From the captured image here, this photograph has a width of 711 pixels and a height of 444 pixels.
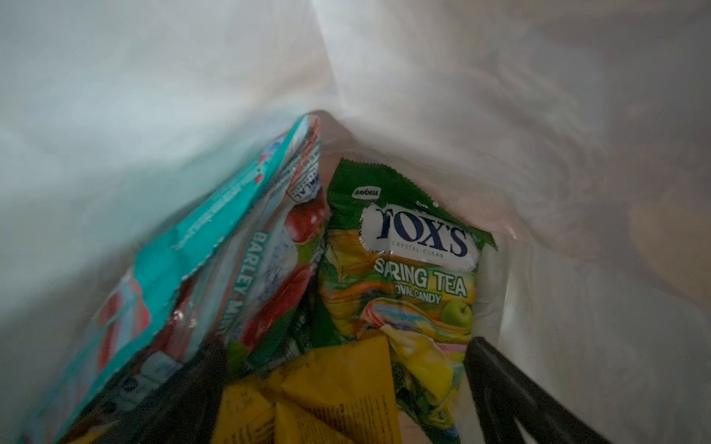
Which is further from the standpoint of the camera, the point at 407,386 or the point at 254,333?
the point at 407,386

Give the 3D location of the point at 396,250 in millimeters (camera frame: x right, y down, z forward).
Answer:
(32, 23, 156)

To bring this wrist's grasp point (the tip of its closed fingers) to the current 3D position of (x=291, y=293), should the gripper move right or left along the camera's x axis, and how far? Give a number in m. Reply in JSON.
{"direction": "left", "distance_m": 0.024}

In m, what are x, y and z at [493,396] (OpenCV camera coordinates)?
(0.048, 0.056, 0.080)

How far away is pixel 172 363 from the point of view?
0.083 meters

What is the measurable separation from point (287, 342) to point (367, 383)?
0.049 metres

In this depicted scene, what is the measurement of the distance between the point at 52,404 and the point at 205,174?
8.0cm

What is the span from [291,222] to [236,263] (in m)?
0.024

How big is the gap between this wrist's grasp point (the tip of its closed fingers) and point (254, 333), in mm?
38

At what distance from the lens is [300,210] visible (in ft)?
0.326

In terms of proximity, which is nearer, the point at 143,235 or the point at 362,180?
the point at 143,235

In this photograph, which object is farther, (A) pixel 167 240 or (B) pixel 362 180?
(B) pixel 362 180

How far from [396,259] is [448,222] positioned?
5.0cm

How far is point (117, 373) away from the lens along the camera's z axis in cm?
7.6

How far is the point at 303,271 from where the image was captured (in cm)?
11.2

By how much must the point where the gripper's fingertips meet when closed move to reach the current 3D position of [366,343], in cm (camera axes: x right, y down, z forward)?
(1.2, 1.4, 3.5)

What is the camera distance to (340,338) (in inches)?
5.32

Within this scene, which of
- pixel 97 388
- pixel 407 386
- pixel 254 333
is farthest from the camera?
pixel 407 386

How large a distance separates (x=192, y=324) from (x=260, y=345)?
0.037m

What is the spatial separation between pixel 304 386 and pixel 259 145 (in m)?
0.100

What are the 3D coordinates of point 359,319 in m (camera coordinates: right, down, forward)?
(0.008, 0.056, 0.136)

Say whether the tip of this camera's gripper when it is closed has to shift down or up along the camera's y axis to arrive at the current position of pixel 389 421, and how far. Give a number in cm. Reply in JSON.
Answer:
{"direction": "down", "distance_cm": 3.9}

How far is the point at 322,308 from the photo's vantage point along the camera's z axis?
144 millimetres

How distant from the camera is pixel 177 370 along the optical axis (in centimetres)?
7.7

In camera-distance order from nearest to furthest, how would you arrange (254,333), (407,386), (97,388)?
(97,388) < (254,333) < (407,386)

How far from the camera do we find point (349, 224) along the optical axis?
156mm

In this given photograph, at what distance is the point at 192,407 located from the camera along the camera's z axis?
0.249ft
